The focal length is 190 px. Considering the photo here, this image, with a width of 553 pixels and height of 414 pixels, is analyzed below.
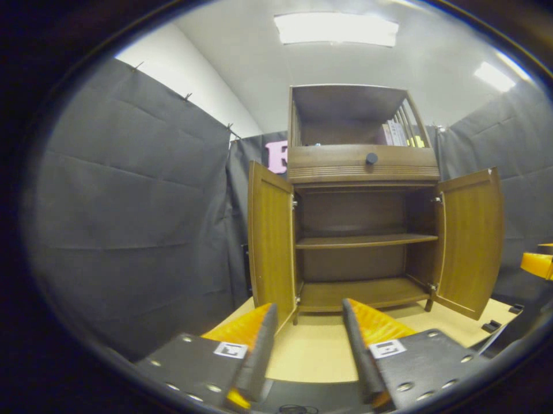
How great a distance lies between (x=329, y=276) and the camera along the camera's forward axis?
960mm

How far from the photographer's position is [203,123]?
5.004 feet

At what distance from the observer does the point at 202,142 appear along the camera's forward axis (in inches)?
59.10

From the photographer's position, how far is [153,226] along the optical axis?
3.120ft

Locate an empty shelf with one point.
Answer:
(359, 241)

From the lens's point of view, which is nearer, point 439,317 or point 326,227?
point 439,317

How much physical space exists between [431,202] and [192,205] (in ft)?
4.812

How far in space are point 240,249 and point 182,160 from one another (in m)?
0.989

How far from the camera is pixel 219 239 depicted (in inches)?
57.93

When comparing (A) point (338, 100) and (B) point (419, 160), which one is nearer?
(B) point (419, 160)

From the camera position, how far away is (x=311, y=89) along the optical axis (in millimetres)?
834

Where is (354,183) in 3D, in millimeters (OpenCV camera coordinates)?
(281, -98, 623)

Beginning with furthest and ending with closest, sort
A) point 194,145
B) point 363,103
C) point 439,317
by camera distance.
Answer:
1. point 194,145
2. point 363,103
3. point 439,317

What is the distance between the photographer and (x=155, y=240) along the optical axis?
939 millimetres

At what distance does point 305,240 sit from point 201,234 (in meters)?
0.864

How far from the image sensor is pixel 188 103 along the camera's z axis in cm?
132.6

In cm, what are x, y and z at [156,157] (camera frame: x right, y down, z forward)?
(-84.3, -38.4, 103.7)

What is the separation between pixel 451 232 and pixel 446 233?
0.037 m

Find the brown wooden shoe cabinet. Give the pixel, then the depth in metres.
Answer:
(364,172), 0.609 metres
